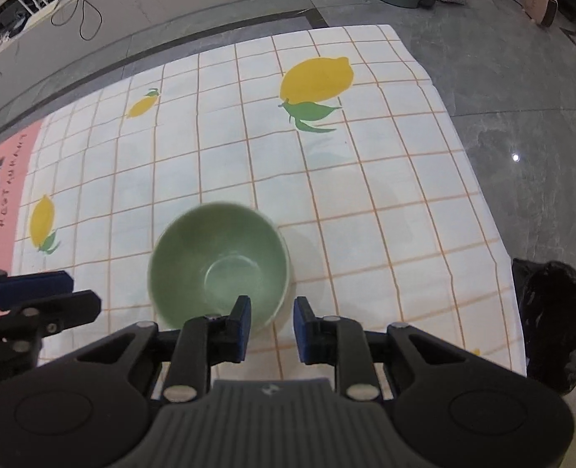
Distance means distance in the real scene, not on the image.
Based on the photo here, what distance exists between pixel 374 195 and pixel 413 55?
900mm

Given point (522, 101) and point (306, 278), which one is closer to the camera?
point (306, 278)

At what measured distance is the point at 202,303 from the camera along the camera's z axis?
22.5 centimetres

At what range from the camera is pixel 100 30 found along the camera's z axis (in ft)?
3.12

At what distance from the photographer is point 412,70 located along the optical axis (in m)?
0.31

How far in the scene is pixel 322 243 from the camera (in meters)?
0.25

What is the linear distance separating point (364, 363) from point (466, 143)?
868mm

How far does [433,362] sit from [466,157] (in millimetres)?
268

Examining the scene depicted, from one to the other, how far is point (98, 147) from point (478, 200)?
1.350ft

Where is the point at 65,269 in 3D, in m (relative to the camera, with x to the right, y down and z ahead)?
(-0.228, 0.038, 0.261)

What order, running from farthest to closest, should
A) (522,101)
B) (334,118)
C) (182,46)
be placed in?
(182,46) > (522,101) > (334,118)

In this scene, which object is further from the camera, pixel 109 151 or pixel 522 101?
pixel 522 101

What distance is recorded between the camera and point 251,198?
26.9cm

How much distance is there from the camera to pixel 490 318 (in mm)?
217

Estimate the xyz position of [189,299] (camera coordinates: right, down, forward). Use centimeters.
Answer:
(-7.2, 4.8, 21.8)

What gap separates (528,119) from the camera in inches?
29.62

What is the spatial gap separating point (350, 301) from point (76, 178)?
32.1 cm

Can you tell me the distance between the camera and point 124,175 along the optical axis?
29.0 centimetres

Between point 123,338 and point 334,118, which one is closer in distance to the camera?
point 123,338

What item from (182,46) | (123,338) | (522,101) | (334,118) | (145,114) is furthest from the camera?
(182,46)

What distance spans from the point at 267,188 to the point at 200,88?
0.524 ft

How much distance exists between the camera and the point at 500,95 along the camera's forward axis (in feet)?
2.59

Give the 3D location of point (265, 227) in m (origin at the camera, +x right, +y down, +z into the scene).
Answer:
(-0.015, -0.005, 0.206)
